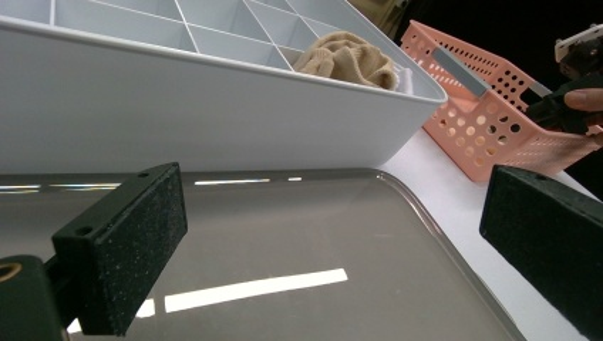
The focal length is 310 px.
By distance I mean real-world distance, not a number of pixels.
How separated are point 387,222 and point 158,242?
169mm

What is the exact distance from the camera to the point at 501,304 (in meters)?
0.21

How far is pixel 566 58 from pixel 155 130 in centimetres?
47.9

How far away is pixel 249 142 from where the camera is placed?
0.17 m

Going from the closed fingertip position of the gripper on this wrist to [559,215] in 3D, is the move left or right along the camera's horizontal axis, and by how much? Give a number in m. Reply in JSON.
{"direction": "right", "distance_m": 0.049}

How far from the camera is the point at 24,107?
0.11 m

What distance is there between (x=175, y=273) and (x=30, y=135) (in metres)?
0.08

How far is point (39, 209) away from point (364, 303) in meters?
0.15

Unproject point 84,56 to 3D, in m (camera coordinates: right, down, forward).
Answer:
(-0.072, -0.038, 0.102)

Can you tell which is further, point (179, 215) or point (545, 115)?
point (545, 115)

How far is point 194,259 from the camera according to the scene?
5.40 inches

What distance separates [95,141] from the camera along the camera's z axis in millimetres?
131

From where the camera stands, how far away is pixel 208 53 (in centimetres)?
20.1

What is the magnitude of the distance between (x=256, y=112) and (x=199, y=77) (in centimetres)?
3.6

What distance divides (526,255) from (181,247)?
0.417 feet

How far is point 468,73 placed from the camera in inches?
12.49

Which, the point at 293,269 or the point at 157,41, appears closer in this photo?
the point at 293,269

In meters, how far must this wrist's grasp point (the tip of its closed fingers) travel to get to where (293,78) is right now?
0.06

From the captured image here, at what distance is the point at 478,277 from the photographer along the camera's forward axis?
21.3 cm

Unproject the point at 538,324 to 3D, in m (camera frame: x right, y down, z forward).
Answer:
(0.166, 0.108, 0.213)

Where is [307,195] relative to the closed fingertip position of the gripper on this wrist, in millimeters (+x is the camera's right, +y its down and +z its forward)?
(-5, 10, 86)

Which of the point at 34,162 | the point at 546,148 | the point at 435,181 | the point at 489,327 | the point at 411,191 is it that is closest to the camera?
the point at 34,162

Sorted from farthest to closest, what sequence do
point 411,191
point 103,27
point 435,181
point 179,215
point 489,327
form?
point 435,181
point 411,191
point 489,327
point 103,27
point 179,215

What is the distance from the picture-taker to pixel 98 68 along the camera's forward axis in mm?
107

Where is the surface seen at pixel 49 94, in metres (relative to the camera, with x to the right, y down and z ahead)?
(-0.089, -0.027, 0.108)

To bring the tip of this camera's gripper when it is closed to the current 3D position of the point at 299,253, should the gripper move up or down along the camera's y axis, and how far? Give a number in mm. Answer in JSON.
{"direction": "down", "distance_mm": 38}

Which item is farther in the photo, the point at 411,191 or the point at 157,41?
the point at 411,191
